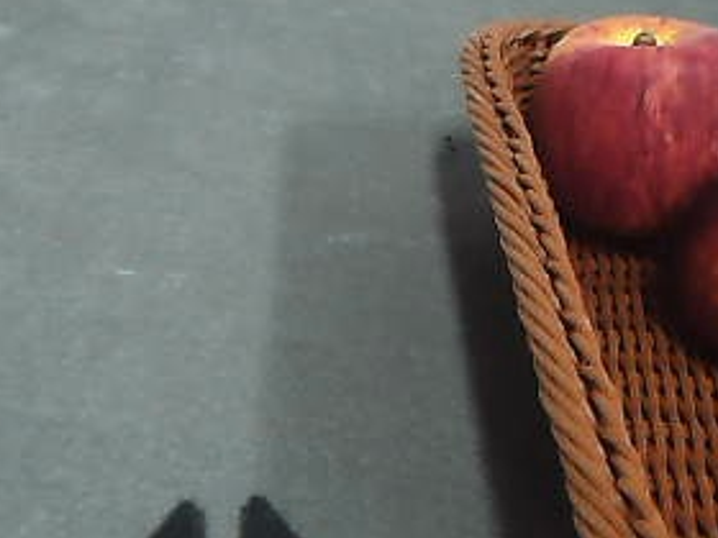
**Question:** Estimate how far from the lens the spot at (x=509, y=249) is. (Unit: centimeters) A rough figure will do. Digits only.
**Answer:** 30

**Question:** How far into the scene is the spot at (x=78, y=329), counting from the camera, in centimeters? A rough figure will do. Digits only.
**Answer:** 34

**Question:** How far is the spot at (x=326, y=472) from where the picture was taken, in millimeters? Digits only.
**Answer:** 306

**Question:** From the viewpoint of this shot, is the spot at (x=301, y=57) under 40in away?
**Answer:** Yep.

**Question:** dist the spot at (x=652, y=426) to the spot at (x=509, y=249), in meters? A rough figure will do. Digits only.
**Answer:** 0.07

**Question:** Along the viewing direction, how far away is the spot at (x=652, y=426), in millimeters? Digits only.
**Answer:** 329

